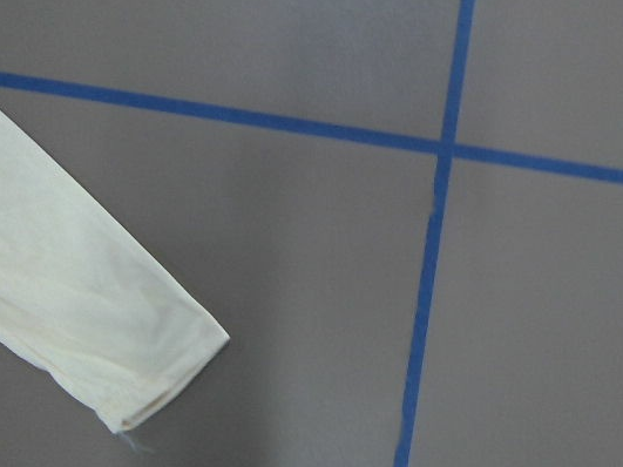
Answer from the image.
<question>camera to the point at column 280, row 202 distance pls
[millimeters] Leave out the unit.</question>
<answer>372</answer>
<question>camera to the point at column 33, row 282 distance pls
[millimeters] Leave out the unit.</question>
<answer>372</answer>
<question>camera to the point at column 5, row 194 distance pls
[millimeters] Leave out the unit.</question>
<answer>375</answer>
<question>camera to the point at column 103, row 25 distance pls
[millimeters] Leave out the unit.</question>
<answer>380</answer>
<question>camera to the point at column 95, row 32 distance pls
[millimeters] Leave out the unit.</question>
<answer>380</answer>
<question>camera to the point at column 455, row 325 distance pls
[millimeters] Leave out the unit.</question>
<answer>367</answer>
